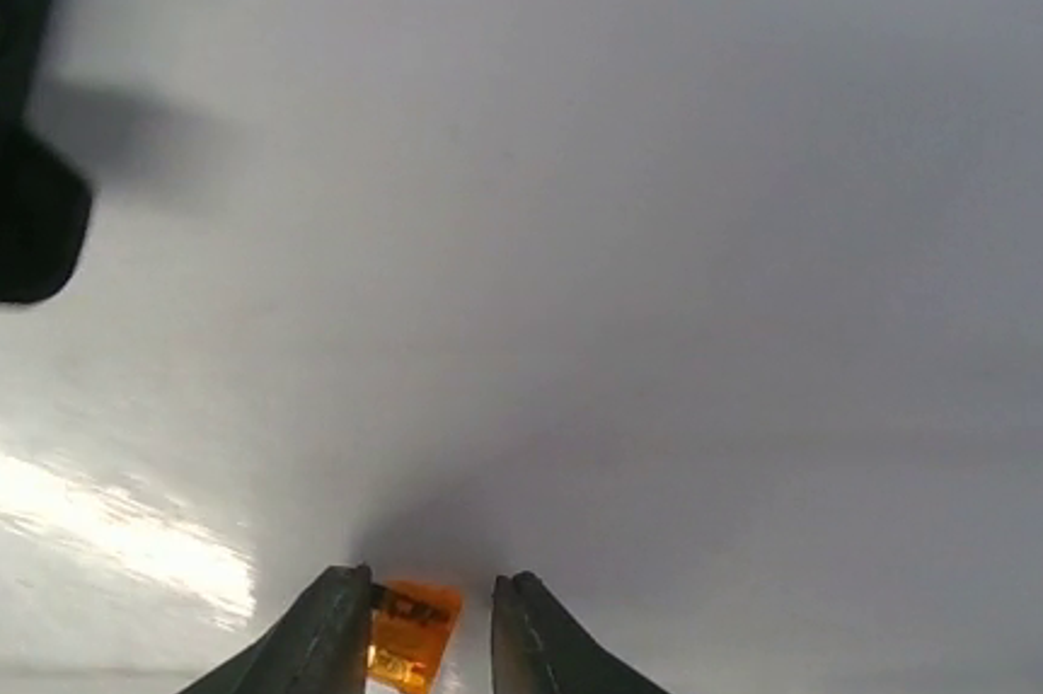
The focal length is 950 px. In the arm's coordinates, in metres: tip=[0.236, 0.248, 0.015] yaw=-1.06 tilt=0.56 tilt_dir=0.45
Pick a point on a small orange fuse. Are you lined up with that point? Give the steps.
Small orange fuse: pixel (417, 615)
Where the gripper would land: (411, 590)
Gap right in the picture ≈ 0.002 m
Gap up in the picture ≈ -0.003 m
Picture right, in the arm's axes = (cos(yaw), sin(yaw)) = (cos(-1.06), sin(-1.06)) = (0.489, -0.872)
Picture up, in the arm's axes = (-sin(yaw), cos(yaw)) = (0.872, 0.489)
Move = gap right * picture right + gap up * picture up = 0.002 * (0.489, -0.872) + (-0.003) * (0.872, 0.489) = (-0.002, -0.003) m
Goal = tip + move = (0.236, 0.248) + (-0.002, -0.003) = (0.234, 0.245) m
Length of the move = sqrt((-0.002)^2 + (-0.003)^2) = 0.004 m
Lined up (within 0.02 m)? 0.004 < 0.02, so yes
